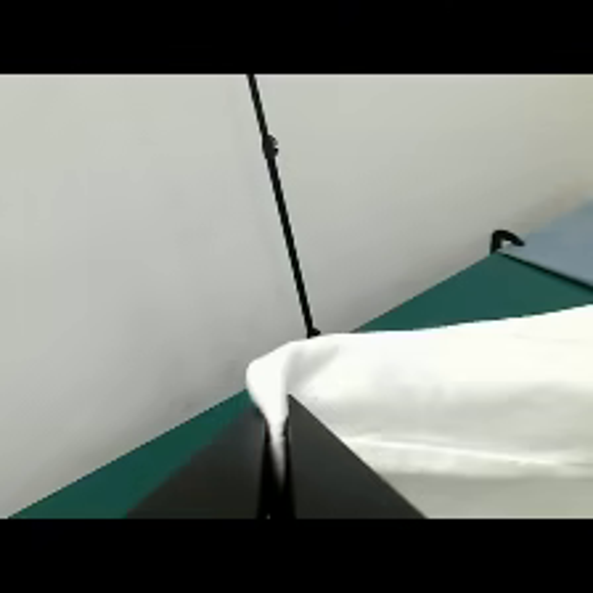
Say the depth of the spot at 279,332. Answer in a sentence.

It's about 676 millimetres away.

